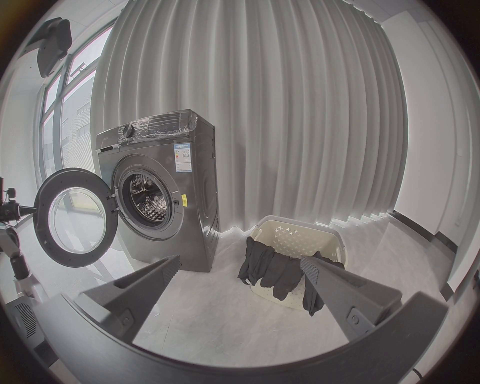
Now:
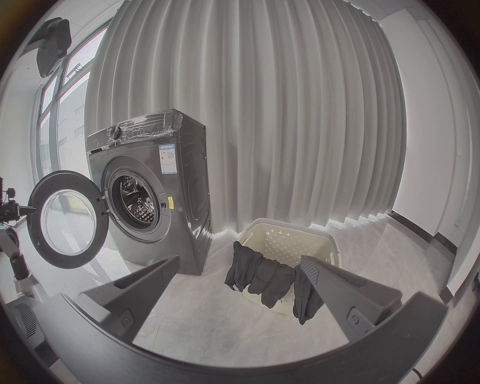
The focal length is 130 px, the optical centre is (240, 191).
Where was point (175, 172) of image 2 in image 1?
[189, 170]
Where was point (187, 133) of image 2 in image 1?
[200, 133]
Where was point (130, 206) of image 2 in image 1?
[138, 205]
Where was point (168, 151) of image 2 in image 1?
[183, 150]
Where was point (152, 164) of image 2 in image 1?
[166, 162]
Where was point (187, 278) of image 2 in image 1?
[196, 275]
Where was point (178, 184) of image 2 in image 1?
[191, 182]
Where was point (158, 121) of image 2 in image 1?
[173, 120]
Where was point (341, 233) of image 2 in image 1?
[345, 231]
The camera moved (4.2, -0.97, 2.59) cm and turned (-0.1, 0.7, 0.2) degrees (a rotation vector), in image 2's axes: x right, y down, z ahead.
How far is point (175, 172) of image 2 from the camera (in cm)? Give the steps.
Same point in image 1: (189, 170)
Lens distortion: too large to triangulate
Depth by eye ≈ 45.1 cm
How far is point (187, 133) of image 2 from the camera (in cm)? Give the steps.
Same point in image 1: (200, 133)
Lens distortion: too large to triangulate
Depth by eye ≈ 51.2 cm
